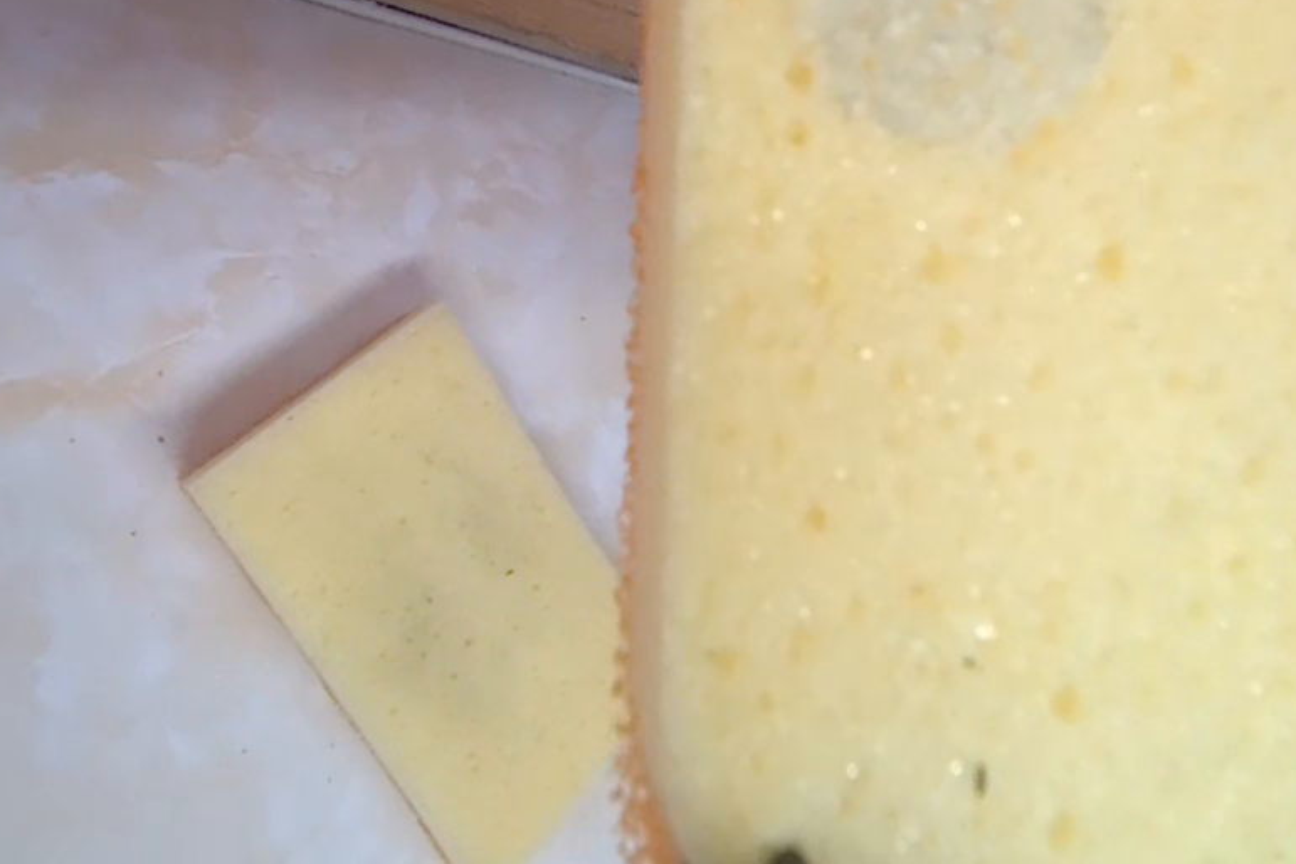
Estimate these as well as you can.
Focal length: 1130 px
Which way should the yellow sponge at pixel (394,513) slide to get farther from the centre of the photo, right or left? left
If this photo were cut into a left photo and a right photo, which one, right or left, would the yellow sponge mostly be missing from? right
